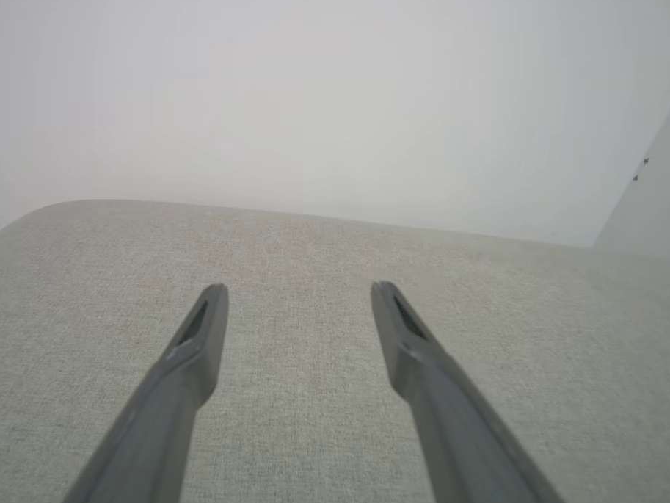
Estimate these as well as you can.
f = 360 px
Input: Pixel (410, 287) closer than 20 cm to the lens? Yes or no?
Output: No.
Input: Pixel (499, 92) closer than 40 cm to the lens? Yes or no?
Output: No.
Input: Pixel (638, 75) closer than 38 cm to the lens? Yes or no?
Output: No.
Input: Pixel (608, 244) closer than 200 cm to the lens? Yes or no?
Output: Yes.
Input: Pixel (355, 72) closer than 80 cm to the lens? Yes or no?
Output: Yes.
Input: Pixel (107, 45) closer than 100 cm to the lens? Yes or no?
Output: Yes.
